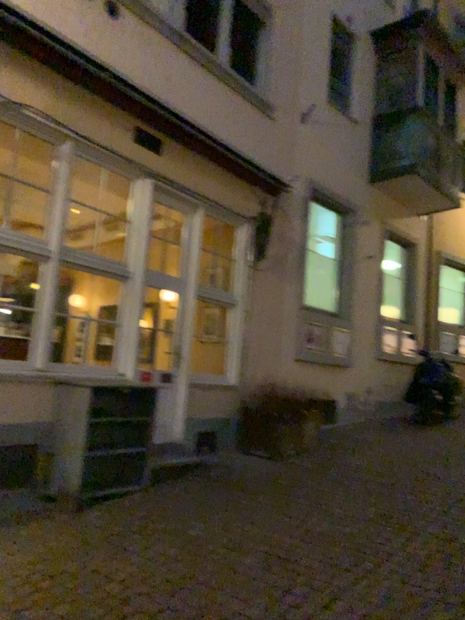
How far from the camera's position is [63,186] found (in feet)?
14.4

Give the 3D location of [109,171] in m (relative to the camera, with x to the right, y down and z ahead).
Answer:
(-1.14, -1.23, 4.82)

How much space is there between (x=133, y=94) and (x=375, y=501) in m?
3.99

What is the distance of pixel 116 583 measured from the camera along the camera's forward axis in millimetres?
2705

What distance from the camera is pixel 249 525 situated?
3602 millimetres

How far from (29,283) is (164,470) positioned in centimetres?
206

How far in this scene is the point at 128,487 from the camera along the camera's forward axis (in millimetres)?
4348

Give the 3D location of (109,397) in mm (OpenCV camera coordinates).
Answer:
(-1066, 817, 4492)

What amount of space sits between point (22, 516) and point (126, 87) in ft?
11.4

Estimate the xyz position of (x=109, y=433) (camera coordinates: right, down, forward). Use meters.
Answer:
(-1.07, 1.14, 4.52)

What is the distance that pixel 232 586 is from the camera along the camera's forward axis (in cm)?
271

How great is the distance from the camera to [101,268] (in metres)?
4.63

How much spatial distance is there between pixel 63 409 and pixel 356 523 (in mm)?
2356

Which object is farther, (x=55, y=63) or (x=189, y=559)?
(x=55, y=63)

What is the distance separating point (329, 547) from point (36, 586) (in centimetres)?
174

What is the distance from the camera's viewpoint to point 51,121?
13.7ft

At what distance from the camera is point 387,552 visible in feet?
10.6

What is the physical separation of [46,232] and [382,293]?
280 centimetres

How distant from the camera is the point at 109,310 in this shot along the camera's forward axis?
4758 mm
